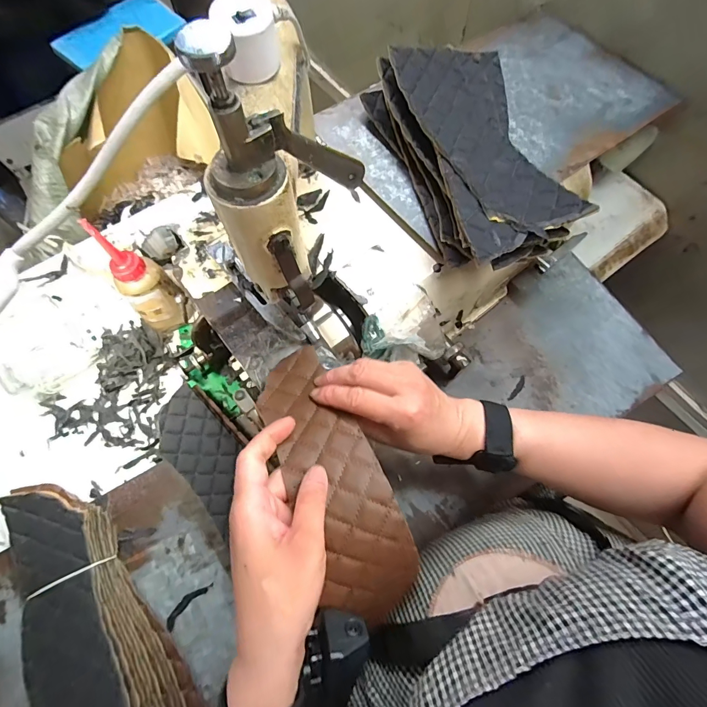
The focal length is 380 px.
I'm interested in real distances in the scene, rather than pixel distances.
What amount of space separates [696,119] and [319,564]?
2.274 feet

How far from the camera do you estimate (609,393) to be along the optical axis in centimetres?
48.1

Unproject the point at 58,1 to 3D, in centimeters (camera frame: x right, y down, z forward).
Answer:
(-82.4, -98.0, 106.1)

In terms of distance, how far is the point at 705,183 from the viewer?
51.5 centimetres

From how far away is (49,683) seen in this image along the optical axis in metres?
0.325

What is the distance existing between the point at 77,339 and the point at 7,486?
0.609ft

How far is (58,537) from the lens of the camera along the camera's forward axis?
0.372m

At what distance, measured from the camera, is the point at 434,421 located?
0.296 metres

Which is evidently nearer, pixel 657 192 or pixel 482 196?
pixel 482 196

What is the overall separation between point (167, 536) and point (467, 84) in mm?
590

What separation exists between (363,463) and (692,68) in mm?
633

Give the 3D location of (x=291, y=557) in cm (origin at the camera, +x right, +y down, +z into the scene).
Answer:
(-3.6, 11.9, 22.2)

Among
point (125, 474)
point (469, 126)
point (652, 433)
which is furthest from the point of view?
point (125, 474)

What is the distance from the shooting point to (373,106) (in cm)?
44.8

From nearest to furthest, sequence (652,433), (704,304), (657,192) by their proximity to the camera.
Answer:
(652,433) → (657,192) → (704,304)

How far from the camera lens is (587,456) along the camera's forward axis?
0.304 metres

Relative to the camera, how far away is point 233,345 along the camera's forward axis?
367 millimetres

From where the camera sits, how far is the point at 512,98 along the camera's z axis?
476mm

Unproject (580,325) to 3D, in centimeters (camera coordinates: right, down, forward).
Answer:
(30.4, -3.7, 50.9)

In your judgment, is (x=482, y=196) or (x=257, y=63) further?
(x=482, y=196)

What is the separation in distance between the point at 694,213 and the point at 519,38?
0.346 metres

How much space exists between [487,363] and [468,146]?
25.7 cm
